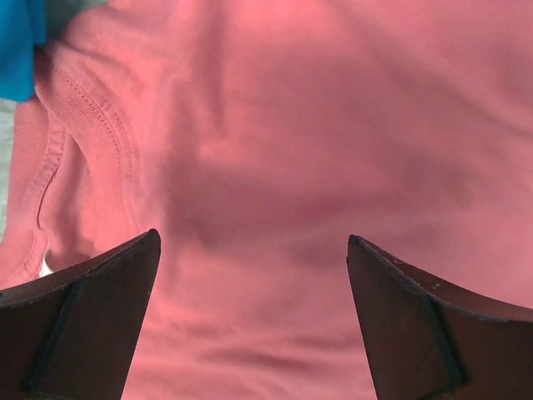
gap fingertips the teal cloth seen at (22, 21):
12 centimetres
